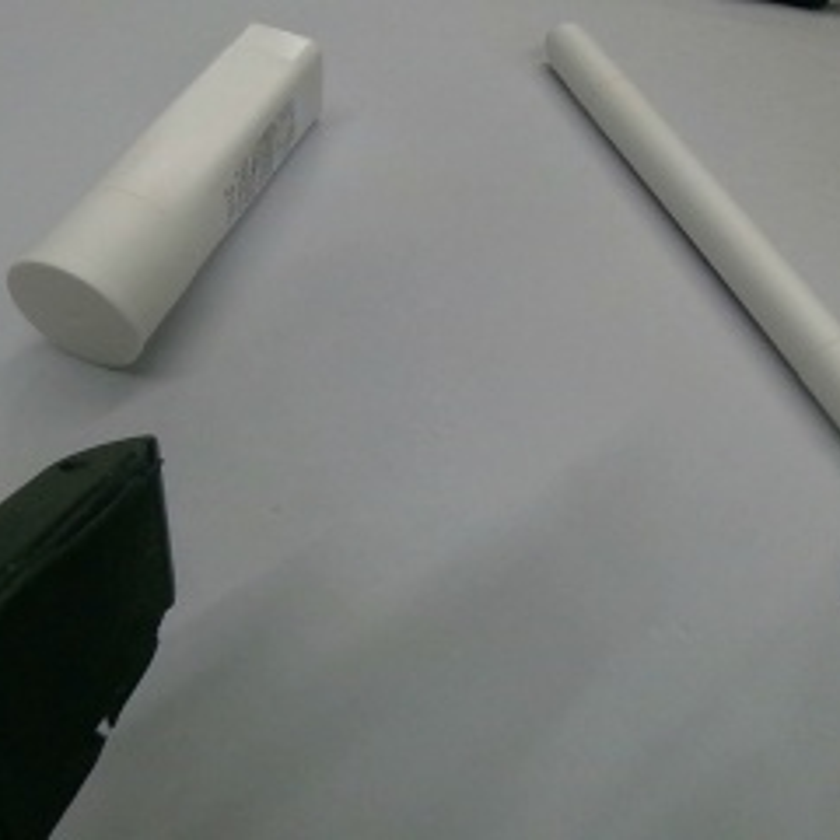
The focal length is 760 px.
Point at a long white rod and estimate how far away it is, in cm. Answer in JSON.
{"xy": [722, 225], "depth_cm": 17.1}
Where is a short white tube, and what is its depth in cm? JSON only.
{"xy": [169, 194], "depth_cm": 14.1}
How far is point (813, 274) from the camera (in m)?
0.181
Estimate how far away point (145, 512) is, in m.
0.083
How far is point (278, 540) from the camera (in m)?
0.129
